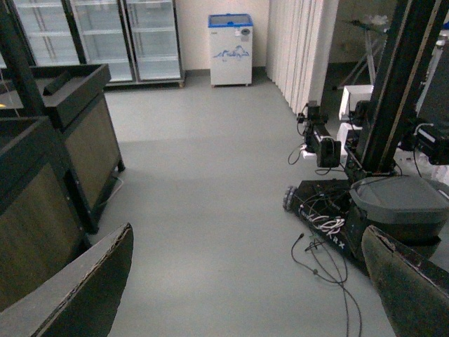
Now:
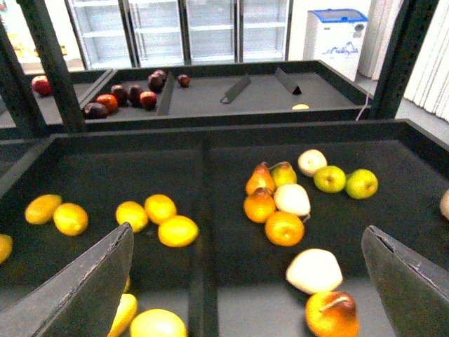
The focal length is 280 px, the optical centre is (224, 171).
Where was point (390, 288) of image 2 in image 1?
on the gripper
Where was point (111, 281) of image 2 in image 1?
on the gripper
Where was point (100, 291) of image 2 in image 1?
on the gripper
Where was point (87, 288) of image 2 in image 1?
on the gripper
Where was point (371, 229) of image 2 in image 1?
on the gripper
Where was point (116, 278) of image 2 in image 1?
on the gripper
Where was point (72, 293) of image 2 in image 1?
on the gripper
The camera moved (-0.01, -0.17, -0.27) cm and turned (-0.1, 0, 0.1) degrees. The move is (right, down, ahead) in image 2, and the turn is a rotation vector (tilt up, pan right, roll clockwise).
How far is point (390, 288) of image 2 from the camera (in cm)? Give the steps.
Same point in image 1: it moves with the camera, so can't triangulate
Estimated depth: about 8.6 cm
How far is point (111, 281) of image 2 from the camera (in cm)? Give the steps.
Same point in image 1: it moves with the camera, so can't triangulate
Estimated depth: about 8.3 cm
